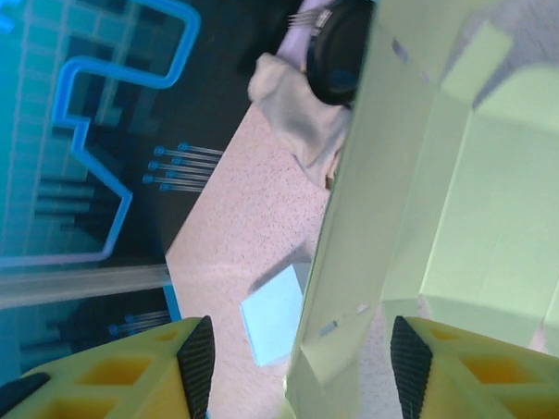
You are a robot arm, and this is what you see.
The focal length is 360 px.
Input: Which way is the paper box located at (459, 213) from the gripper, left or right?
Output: Right
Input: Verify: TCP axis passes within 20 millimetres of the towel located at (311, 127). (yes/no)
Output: No
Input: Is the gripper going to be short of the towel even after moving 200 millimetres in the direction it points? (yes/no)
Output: Yes
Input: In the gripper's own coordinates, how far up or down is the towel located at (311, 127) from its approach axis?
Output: Down: 57 millimetres
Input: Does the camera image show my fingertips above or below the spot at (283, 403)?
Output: Above
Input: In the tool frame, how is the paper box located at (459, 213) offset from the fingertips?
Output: Right: 151 millimetres, then down: 89 millimetres, then forward: 233 millimetres
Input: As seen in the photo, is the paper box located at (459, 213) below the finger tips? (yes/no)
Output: No
